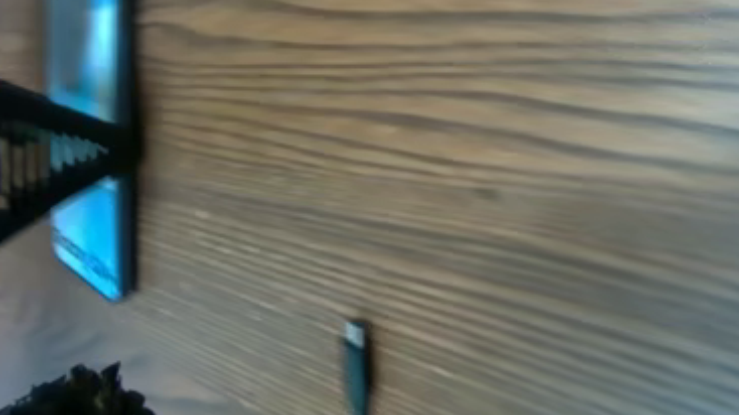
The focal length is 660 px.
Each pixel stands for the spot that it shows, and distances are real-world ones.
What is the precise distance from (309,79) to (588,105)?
10.2 centimetres

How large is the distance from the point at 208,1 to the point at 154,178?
0.293 feet

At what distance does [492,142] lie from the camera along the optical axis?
0.178 metres

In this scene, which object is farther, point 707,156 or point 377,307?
point 377,307

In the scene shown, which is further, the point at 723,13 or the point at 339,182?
the point at 339,182

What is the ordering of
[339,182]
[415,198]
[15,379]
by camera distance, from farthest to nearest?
[15,379] → [339,182] → [415,198]

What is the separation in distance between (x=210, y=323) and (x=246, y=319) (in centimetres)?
2.8

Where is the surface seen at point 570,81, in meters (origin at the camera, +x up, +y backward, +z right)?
(0.032, -0.158, 0.051)

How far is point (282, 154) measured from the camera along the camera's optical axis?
0.790 feet

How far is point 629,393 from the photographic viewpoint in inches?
6.39

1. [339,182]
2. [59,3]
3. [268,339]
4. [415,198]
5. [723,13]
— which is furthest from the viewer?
[59,3]

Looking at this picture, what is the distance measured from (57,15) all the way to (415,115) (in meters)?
0.216

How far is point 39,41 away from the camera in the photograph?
363mm

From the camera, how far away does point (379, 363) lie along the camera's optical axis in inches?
8.82

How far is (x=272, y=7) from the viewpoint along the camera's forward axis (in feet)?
0.757

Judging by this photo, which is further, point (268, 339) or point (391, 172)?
point (268, 339)

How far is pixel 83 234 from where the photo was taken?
0.336 m

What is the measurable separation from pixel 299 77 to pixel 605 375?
5.41 inches

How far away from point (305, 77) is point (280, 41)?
1.8 cm

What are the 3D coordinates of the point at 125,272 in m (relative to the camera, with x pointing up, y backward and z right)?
(-0.030, -0.327, -0.114)

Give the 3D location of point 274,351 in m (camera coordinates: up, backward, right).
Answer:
(-0.055, -0.264, -0.036)

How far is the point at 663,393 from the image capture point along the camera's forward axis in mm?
156

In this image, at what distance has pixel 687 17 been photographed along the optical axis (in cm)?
13.6
